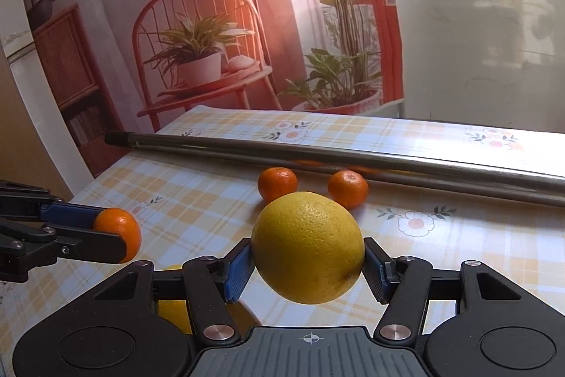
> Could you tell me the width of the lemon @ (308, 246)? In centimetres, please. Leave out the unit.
5.1
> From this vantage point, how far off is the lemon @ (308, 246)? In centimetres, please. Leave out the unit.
11.5
